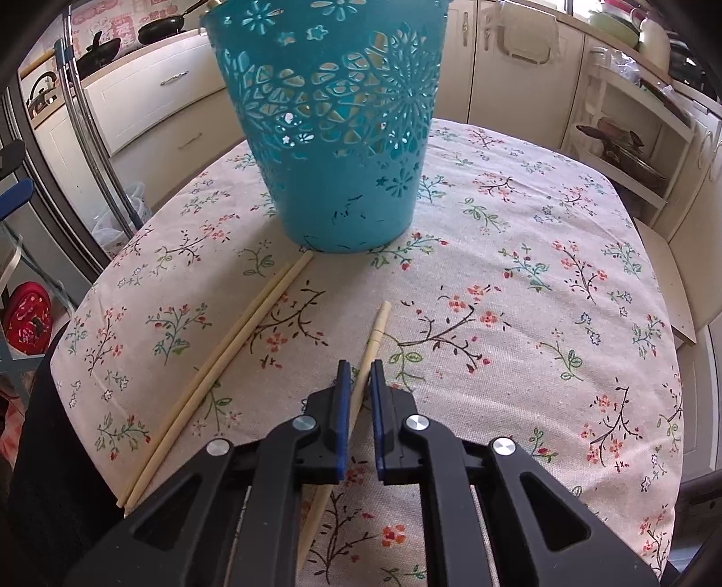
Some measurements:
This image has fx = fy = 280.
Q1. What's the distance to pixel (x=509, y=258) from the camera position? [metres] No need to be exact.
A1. 0.17 metres from the camera.

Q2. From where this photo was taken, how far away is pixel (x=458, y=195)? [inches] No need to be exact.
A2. Approximately 8 inches.

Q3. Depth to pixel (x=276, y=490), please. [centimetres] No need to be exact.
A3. Around 5 centimetres.

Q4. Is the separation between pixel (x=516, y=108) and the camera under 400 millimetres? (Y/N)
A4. N.

